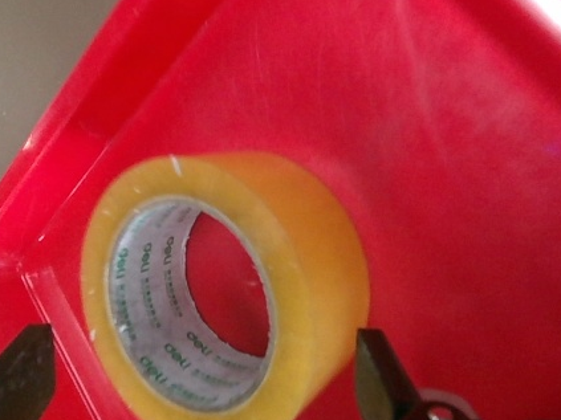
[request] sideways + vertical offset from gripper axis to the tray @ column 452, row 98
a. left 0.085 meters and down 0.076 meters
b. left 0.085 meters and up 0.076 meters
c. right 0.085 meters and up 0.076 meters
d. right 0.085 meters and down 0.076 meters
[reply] c
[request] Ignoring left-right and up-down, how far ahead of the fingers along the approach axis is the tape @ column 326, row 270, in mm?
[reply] 13 millimeters
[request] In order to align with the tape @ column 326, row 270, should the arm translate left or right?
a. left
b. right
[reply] b
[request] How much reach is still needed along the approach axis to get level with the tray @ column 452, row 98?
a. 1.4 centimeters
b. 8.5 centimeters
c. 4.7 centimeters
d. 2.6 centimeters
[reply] d
